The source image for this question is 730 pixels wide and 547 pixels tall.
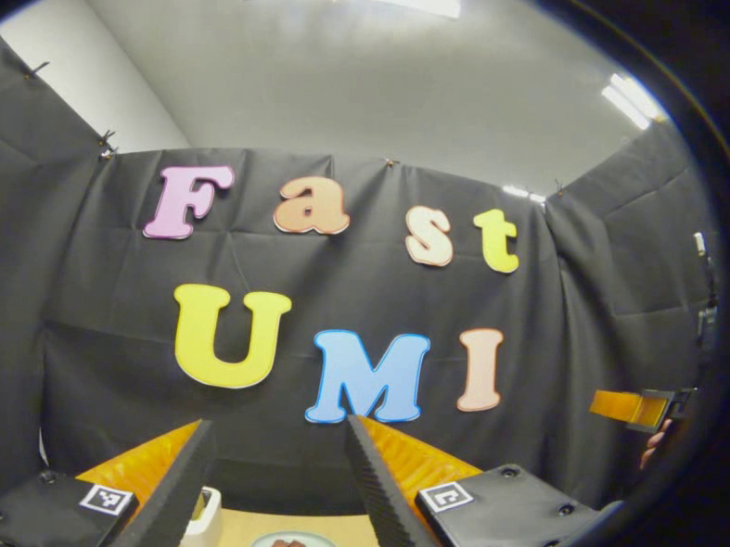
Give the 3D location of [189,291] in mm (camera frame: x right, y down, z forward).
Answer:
(-521, 58, 771)

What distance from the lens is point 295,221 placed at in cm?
93.8

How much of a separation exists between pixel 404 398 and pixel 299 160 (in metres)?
1.006

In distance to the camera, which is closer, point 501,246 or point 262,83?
point 501,246

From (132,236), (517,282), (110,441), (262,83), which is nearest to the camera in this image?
(110,441)

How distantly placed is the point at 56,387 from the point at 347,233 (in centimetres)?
120.6

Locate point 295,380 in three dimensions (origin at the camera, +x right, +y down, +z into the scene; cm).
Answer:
(-18.6, 34.9, 77.8)

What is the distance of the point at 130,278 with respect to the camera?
729 millimetres

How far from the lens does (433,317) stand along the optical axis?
2.992 ft

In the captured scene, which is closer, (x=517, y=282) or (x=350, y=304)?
(x=350, y=304)

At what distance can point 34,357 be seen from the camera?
1.537 ft

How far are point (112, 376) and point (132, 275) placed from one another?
1.284ft

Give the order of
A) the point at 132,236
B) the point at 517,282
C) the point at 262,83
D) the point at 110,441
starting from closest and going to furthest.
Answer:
1. the point at 110,441
2. the point at 132,236
3. the point at 517,282
4. the point at 262,83

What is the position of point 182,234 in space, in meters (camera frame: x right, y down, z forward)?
(-0.592, -0.161, 0.833)

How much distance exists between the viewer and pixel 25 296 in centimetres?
46.4

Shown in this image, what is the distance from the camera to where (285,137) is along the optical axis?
246.1cm

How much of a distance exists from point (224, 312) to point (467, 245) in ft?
2.825

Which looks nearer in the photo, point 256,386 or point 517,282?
point 256,386

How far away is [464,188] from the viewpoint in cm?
114.5

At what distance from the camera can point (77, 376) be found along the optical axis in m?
0.551

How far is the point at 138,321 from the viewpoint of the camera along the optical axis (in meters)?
0.696

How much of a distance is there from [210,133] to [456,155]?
240.7cm

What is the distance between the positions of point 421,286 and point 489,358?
35.4cm
